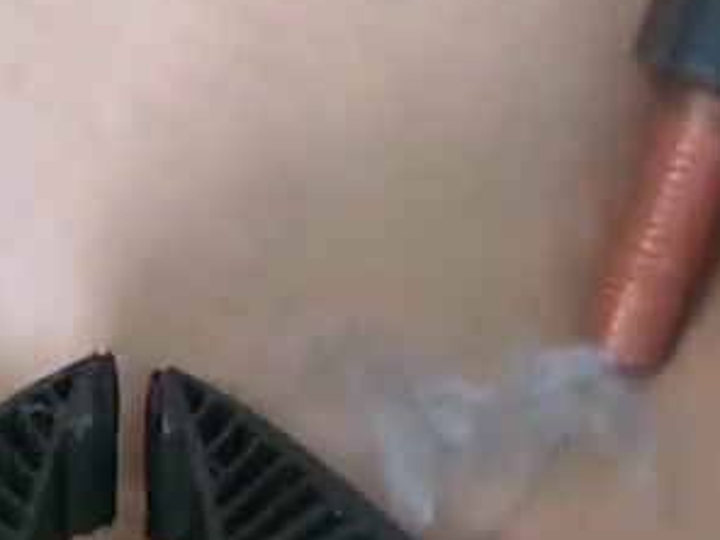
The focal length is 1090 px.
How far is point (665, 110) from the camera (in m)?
0.131
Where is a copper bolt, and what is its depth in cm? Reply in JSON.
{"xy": [701, 127], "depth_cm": 12.6}
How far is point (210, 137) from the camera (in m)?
0.144
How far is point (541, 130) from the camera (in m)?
0.140
